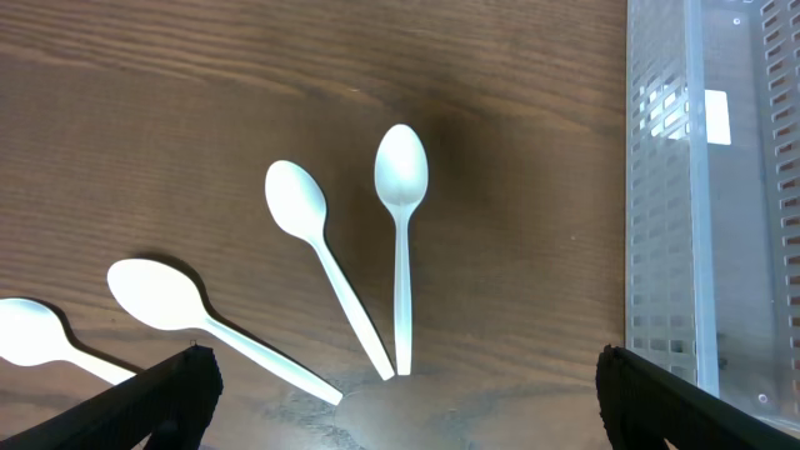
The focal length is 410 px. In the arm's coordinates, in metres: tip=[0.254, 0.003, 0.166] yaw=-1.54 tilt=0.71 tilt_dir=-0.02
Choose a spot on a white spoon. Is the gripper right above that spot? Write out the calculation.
White spoon: pixel (401, 163)
Going straight down, the gripper lands at: (391, 343)
Gap right in the image: about 0.006 m
Gap up in the image: about 0.122 m
Image right, in the arm's axes = (cos(yaw), sin(yaw)) = (cos(-1.54), sin(-1.54)) = (0.031, -1.000)
Image up, in the arm's axes = (-sin(yaw), cos(yaw)) = (1.000, 0.031)
Move = gap right * image right + gap up * image up = 0.006 * (0.031, -1.000) + 0.122 * (1.000, 0.031) = (0.122, -0.002) m
New position = tip + move = (0.254, 0.003) + (0.122, -0.002) = (0.376, 0.001) m
Length of the move = sqrt(0.122^2 + (-0.002)^2) = 0.122 m
Lined up (within 0.02 m)? 0.122 >= 0.02, so no
